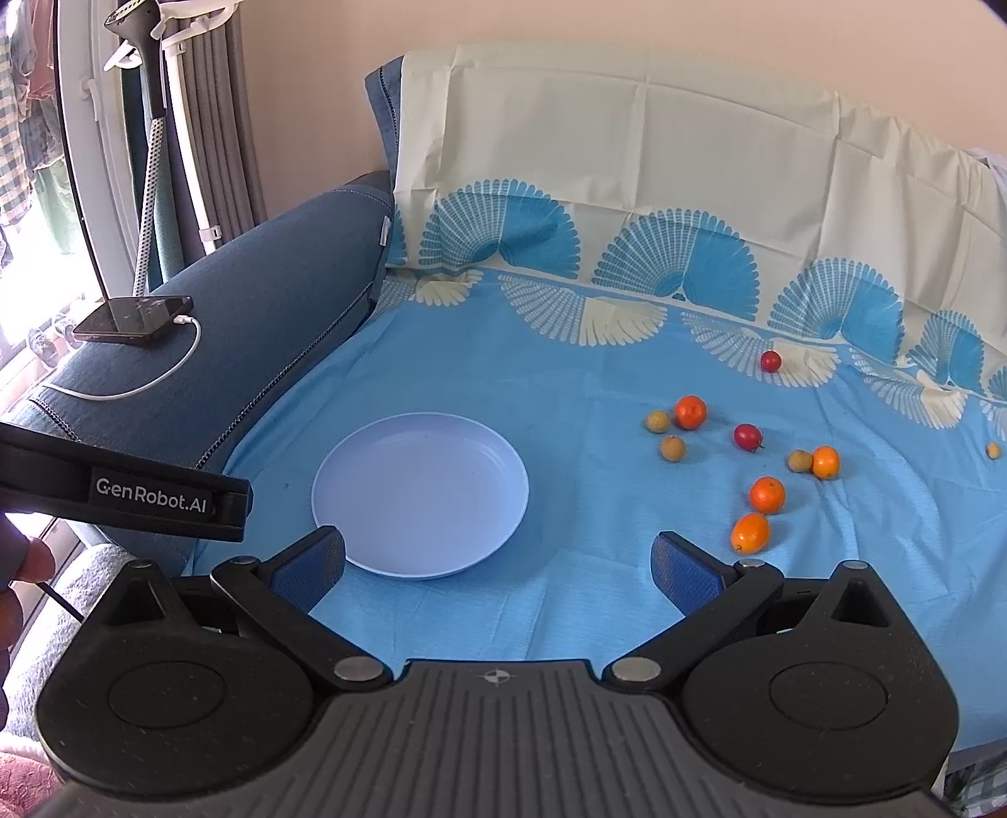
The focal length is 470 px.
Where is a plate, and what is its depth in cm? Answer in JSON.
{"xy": [425, 493], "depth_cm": 43.2}
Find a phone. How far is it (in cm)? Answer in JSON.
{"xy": [120, 319], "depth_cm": 37.0}
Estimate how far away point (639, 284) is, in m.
0.697
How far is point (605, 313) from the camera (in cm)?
67.4
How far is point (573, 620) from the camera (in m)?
0.343
